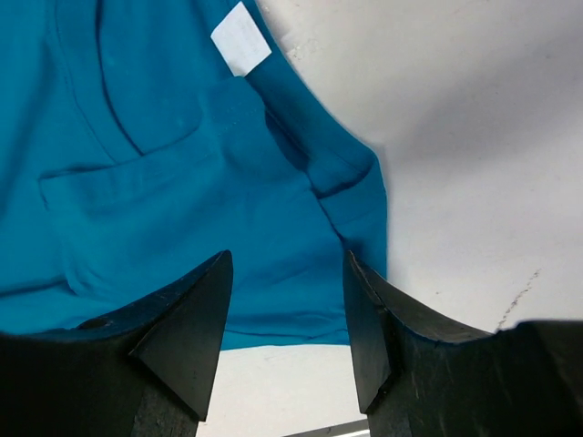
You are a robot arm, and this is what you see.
distance left right from fingers to the cloth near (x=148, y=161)?
A. 3.1 inches to the right
B. 3.1 inches to the left
B.

Measure how far the white tag is from the gripper's fingertips.
A. 1.9 inches
B. 8.6 inches
C. 4.0 inches
C.

